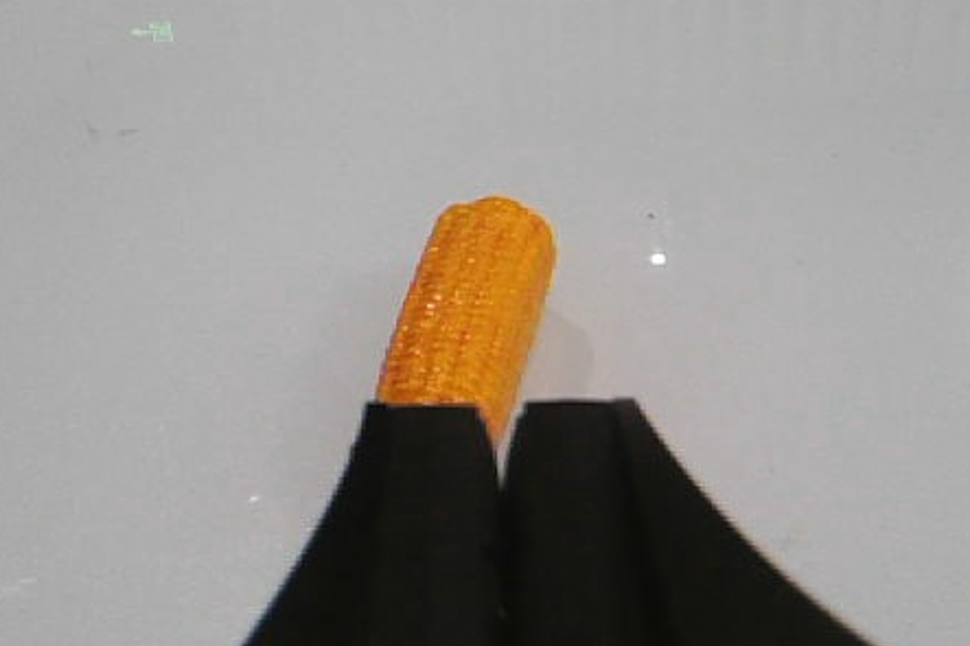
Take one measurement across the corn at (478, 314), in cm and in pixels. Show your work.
Real size ≈ 4.4 cm
Edge pixels: (409, 291), (538, 334)
Size in pixels = sqrt((538 - 409)^2 + (334 - 291)^2) = 136 px
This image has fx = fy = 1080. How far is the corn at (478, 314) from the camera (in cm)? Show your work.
Depth = focal length * real size / size in pixels = 1080 * 4.4 / 136 = 34.9 cm
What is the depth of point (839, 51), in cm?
55.9
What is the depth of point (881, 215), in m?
0.431
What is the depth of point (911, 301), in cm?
38.5
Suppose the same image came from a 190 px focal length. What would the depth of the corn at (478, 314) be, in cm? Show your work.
Depth = focal length * real size / size in pixels = 190 * 4.4 / 136 = 6.1 cm
